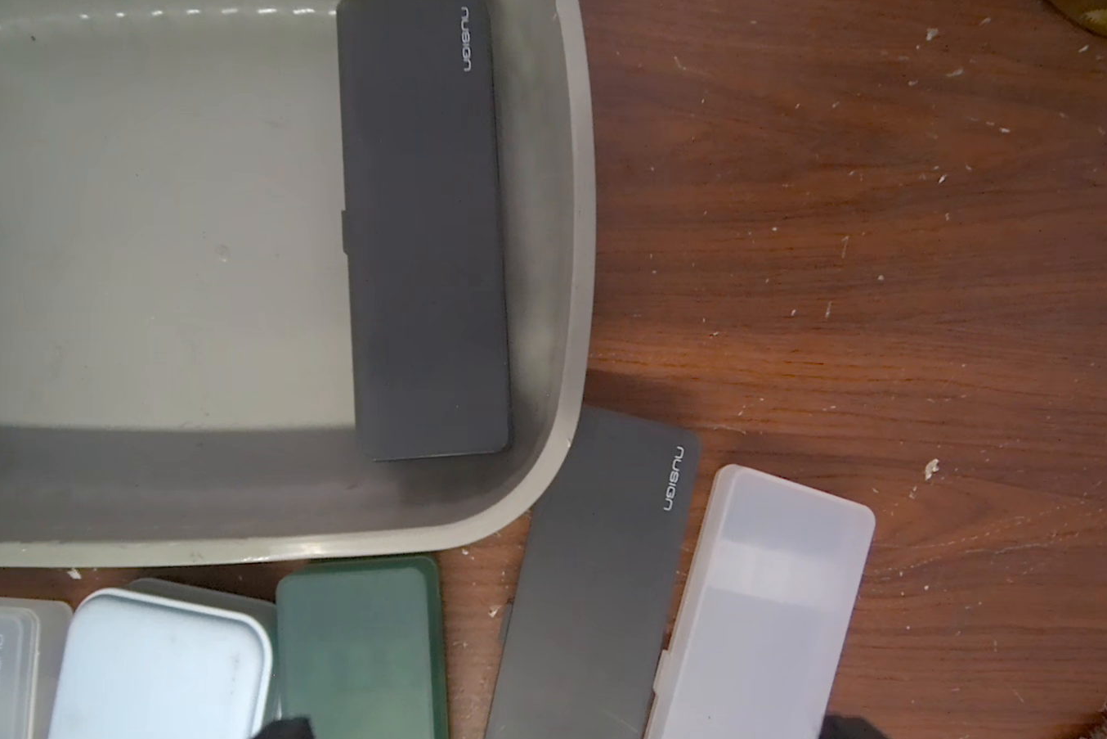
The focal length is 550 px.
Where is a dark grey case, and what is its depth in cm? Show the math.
Pixel: (604, 547)
Endpoints: (507, 634), (656, 666)
Size in the image = √((656 − 507)² + (666 − 634)²) = 152 px
True size ≈ 6.8 cm
Depth = focal length × true size ÷ size in the image = 550 × 6.8 ÷ 152 = 24.6 cm
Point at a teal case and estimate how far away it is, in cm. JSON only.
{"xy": [359, 633], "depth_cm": 24.4}
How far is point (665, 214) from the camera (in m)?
0.281
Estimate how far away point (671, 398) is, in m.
0.276
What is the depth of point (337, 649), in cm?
24.3
